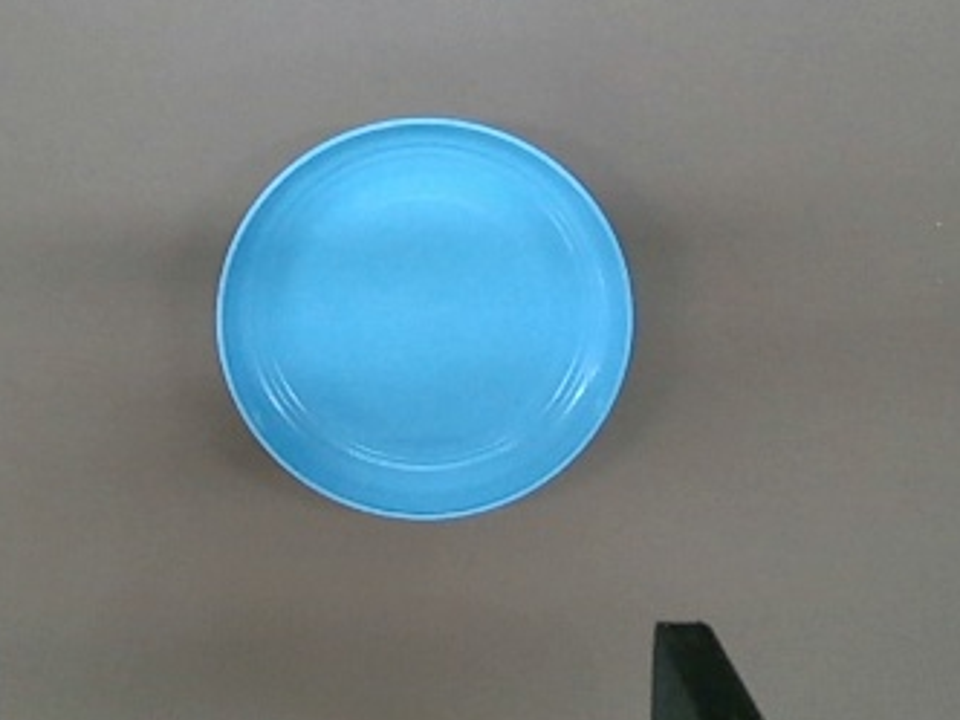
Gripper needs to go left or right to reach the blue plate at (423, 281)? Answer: Right.
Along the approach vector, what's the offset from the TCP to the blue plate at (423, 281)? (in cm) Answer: 38.5 cm.
